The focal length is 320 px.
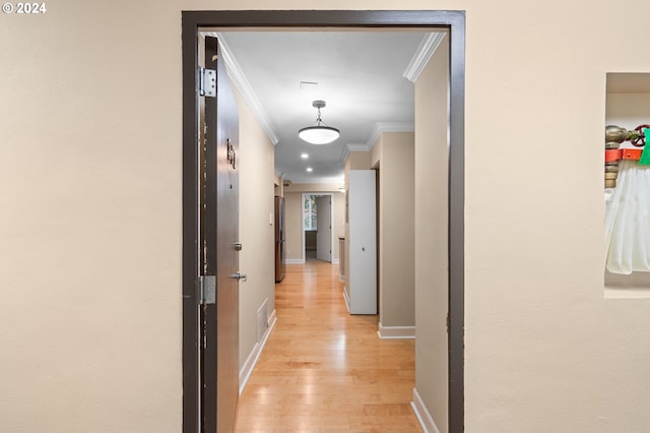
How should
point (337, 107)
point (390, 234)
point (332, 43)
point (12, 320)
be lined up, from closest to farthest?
1. point (12, 320)
2. point (332, 43)
3. point (337, 107)
4. point (390, 234)

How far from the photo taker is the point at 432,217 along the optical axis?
1.98 meters

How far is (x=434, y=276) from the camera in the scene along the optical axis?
1937 mm

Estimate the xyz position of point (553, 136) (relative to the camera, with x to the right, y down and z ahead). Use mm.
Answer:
(825, -289, 1146)

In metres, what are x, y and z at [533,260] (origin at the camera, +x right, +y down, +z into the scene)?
(0.76, 0.16, 1.15)

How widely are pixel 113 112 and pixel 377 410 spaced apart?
7.82 feet

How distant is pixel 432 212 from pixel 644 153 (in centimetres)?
97

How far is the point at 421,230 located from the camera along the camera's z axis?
86.5 inches

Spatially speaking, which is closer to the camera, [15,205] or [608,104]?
[15,205]

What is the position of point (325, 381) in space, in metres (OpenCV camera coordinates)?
(0.00, 1.39, 2.67)

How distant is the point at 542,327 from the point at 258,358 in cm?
264

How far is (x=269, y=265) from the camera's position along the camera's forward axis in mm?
3994

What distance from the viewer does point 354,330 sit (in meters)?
3.97

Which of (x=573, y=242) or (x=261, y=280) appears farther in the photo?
(x=261, y=280)

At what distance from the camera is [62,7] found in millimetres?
1123

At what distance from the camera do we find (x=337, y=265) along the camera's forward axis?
374 inches

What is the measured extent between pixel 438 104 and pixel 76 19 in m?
1.74

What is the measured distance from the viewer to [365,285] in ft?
15.2

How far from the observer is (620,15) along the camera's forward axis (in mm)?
1135

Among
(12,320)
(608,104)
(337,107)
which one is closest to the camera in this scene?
(12,320)

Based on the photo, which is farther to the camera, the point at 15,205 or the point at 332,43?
the point at 332,43

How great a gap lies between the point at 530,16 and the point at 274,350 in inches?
130

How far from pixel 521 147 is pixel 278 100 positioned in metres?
2.37
